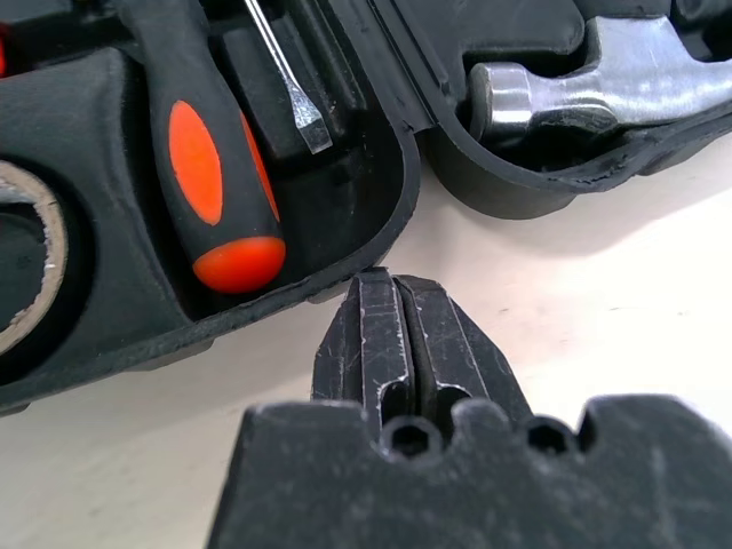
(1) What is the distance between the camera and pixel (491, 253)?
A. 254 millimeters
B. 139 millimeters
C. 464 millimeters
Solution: B
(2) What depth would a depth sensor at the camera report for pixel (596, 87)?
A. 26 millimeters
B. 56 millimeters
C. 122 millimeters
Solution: C
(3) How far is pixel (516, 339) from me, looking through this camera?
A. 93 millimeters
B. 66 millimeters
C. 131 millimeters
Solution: C
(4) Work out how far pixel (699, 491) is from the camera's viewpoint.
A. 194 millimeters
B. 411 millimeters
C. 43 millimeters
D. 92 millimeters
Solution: C
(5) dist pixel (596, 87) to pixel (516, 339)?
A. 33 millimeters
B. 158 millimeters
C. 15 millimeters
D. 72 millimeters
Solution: D
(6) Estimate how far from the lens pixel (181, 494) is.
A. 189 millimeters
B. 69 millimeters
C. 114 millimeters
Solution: C
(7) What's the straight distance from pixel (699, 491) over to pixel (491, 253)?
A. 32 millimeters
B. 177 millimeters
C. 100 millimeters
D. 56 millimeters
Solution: C
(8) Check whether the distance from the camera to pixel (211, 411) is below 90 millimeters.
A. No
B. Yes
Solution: A
